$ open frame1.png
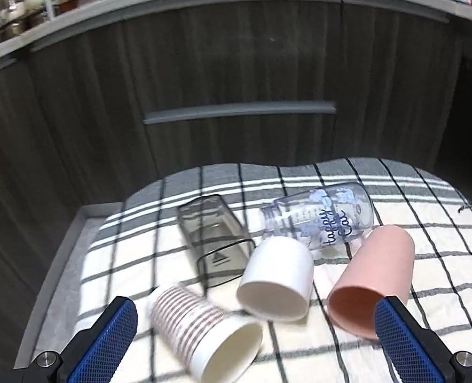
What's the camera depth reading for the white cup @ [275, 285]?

Looks like 22.9 cm.

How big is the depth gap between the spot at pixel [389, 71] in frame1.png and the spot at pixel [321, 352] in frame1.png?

Depth difference is 49.1 cm.

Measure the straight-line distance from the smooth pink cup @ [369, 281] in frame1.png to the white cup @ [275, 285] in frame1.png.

About 7.9 cm apart.

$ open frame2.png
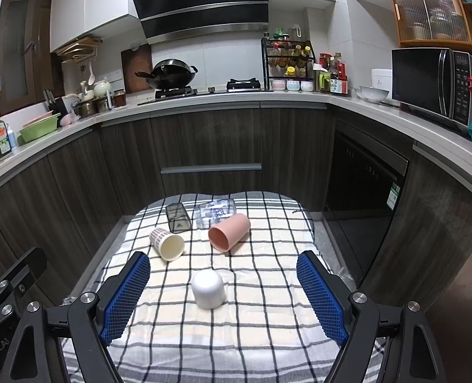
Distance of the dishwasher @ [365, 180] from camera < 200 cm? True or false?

True.

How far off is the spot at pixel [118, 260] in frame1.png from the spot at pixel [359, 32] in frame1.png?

roughly 79.0 cm

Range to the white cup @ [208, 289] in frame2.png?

Close to 37.0 cm.

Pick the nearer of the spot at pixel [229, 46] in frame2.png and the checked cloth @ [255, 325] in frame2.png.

the checked cloth @ [255, 325] in frame2.png

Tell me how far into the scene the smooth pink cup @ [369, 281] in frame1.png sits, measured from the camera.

21.0 cm.

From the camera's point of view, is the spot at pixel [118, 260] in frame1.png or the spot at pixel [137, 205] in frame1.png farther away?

The spot at pixel [137, 205] in frame1.png is more distant.

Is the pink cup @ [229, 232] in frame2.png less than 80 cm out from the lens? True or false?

True.

